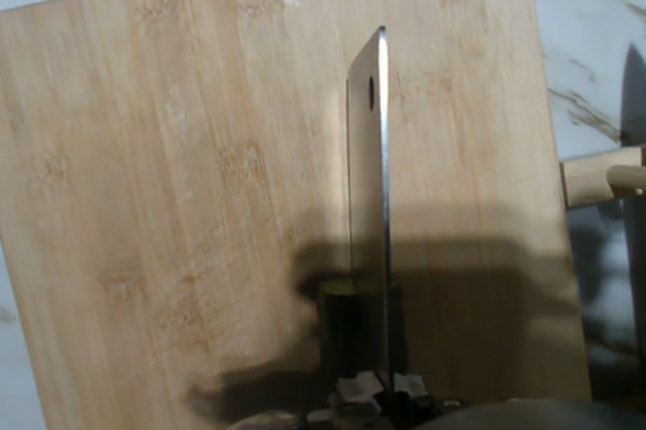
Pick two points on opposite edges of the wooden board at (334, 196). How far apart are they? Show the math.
Real size ≈ 23.3 cm
Edges: (7, 262), (555, 152)
Size in pixels = √((555 − 7)² + (262 − 152)²) = 559 px
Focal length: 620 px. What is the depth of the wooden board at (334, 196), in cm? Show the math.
Distance = focal length × real size ÷ size in pixels = 620 × 23.3 ÷ 559 = 25.8 cm
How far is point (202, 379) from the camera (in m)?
0.27
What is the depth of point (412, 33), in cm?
25.1
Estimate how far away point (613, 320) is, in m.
0.28
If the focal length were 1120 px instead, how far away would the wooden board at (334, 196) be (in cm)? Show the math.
Distance = focal length × real size ÷ size in pixels = 1120 × 23.3 ÷ 559 = 46.7 cm
